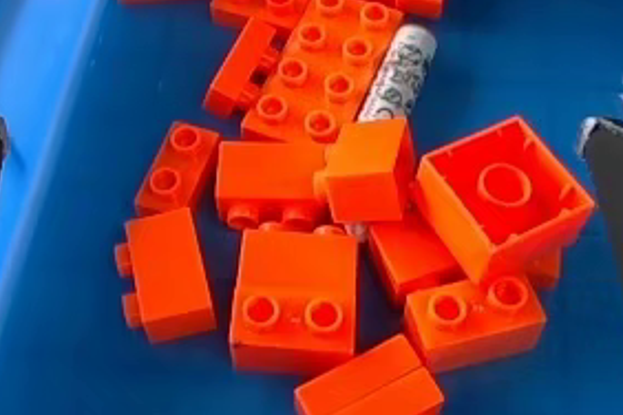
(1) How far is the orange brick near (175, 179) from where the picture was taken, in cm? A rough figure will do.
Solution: 24 cm
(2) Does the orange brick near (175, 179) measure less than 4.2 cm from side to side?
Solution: Yes
